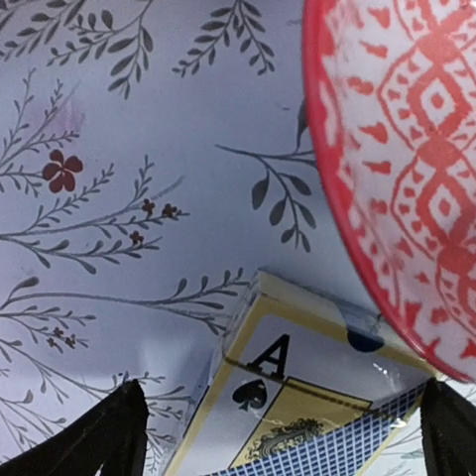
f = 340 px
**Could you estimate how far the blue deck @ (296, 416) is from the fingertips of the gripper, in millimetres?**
6 millimetres.

